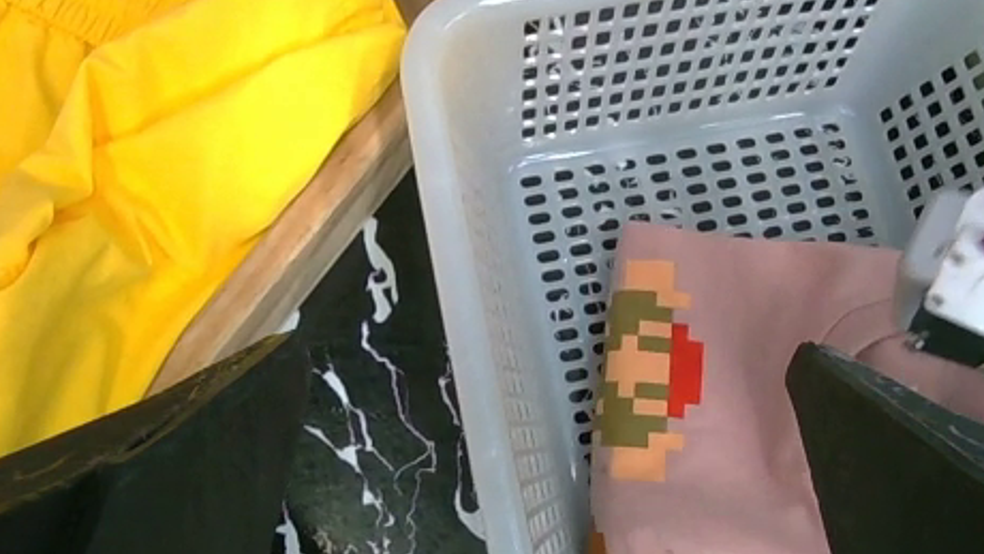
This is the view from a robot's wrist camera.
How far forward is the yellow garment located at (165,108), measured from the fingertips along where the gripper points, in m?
about 0.164 metres

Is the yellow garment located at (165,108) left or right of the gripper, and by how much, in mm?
152 millimetres to the left

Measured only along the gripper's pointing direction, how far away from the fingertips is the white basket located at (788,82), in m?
about 0.241 metres

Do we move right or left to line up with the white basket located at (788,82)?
right

